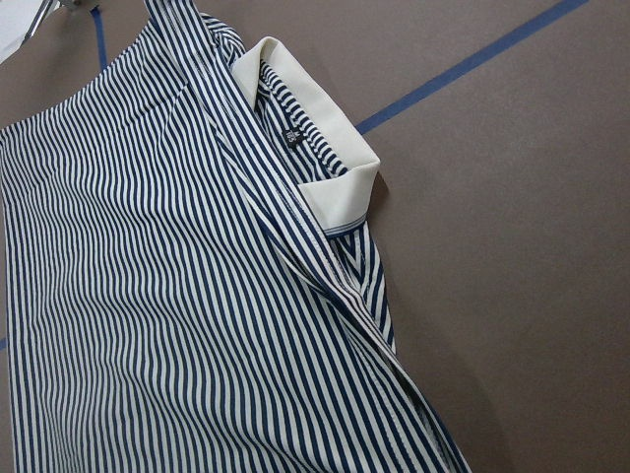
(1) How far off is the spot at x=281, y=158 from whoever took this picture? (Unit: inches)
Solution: 13 in
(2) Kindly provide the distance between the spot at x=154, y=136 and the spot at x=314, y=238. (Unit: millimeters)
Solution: 214 mm
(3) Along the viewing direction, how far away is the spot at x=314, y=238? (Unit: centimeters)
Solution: 28 cm
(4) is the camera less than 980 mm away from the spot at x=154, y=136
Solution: yes
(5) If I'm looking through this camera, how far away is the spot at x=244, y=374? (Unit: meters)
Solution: 0.29 m
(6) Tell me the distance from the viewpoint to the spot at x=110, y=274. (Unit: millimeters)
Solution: 370 mm
